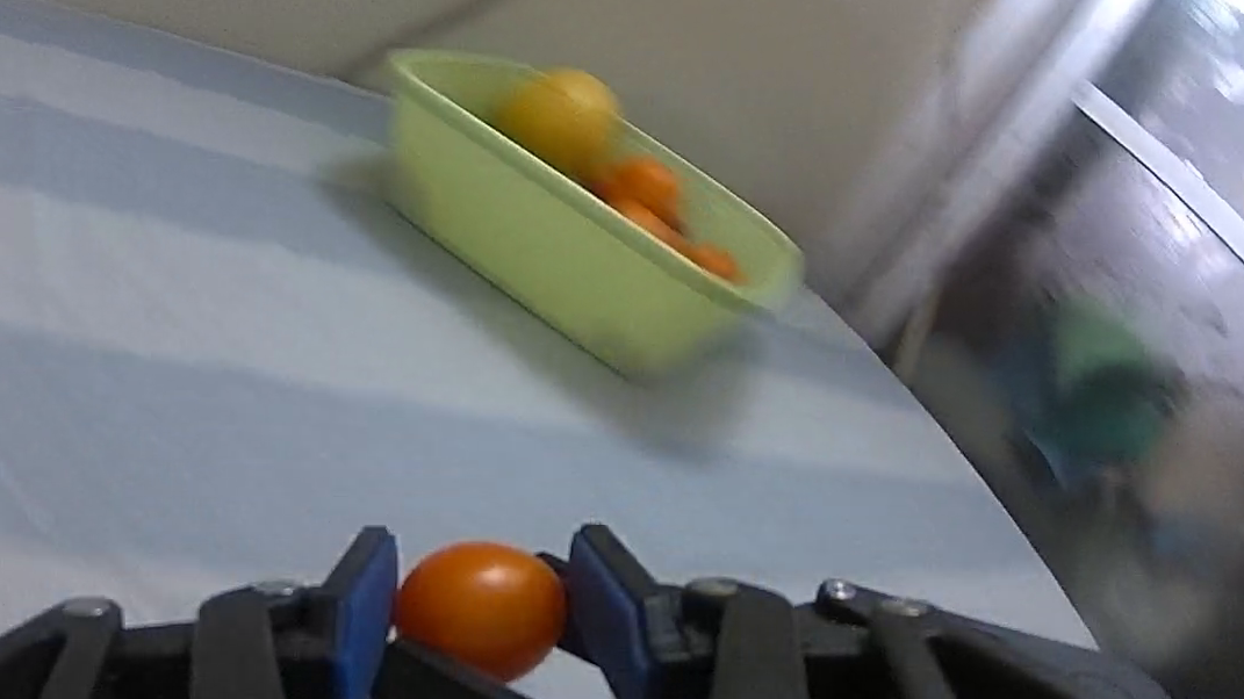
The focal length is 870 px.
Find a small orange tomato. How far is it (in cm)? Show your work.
Position in the image: (475, 607)
Endpoints: (413, 569), (561, 638)
Size in the image = √((561 − 413)² + (638 − 569)²) = 163 px
Physical size ≈ 2.7 cm
Depth = focal length × physical size / size in the image = 870 × 2.7 / 163 = 14.4 cm
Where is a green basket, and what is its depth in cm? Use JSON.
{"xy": [536, 236], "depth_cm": 29.2}
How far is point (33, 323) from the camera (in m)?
0.174
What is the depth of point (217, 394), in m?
0.192
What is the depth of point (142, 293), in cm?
20.3
